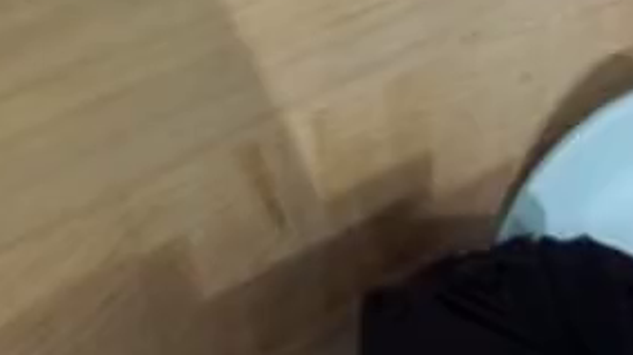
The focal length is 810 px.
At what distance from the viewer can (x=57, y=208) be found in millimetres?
117

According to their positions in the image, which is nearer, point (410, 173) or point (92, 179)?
point (92, 179)

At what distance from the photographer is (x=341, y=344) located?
0.175 meters

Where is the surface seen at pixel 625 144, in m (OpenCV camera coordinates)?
(0.077, -0.008, 0.200)

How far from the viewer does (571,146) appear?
203 mm

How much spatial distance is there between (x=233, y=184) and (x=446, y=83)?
0.182 ft

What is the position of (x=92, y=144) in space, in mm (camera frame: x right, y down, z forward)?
(-32, -5, 117)

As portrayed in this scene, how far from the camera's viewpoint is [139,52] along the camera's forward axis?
0.118 m

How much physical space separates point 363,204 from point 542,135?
2.25 inches

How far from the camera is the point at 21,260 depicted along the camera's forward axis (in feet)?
0.381

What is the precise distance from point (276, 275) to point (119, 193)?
41 millimetres

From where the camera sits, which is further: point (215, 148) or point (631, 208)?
point (631, 208)

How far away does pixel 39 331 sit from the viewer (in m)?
0.122

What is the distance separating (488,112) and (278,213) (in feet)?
0.202

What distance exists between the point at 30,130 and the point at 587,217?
14.2 cm

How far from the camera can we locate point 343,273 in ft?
0.549

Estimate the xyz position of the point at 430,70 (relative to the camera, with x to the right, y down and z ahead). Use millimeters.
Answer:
(23, -22, 164)

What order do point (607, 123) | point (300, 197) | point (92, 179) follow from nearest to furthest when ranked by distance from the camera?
point (92, 179) → point (300, 197) → point (607, 123)

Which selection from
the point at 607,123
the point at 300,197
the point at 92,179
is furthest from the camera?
the point at 607,123

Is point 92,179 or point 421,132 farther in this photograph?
point 421,132

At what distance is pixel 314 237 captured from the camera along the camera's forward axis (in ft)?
0.515

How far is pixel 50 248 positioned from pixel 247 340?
0.158ft

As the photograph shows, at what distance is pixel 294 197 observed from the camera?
15.0 centimetres
